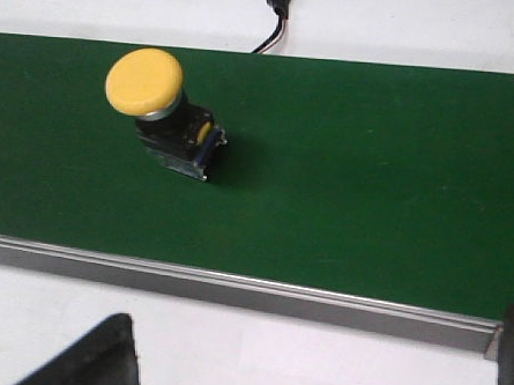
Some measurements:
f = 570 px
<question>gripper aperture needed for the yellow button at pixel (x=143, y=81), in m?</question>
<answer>The yellow button at pixel (x=143, y=81): about 0.03 meters.</answer>
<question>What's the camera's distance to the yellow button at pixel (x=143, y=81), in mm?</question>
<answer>I'd say 260 millimeters.</answer>
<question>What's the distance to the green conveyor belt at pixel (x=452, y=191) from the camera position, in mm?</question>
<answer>Approximately 306 millimeters.</answer>
